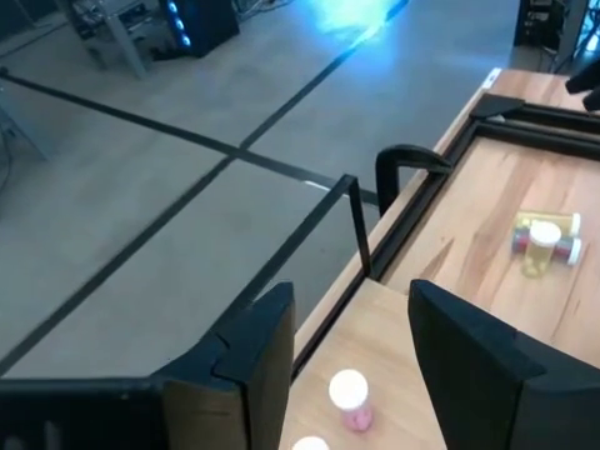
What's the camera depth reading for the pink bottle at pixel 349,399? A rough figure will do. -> roughly 11 inches
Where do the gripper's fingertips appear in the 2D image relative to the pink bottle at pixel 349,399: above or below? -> above
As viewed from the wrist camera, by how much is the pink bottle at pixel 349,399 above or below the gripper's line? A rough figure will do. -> down 6 inches
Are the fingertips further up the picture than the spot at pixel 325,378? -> yes
